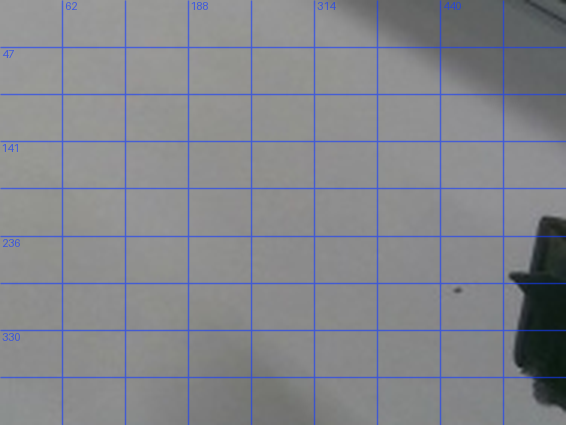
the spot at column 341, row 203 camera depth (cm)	18
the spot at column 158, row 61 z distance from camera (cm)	19
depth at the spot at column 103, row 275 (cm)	16
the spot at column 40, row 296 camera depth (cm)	15
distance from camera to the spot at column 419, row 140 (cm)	19
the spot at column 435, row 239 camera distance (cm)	17
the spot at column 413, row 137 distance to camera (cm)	19
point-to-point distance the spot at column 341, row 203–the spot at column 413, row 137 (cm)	3
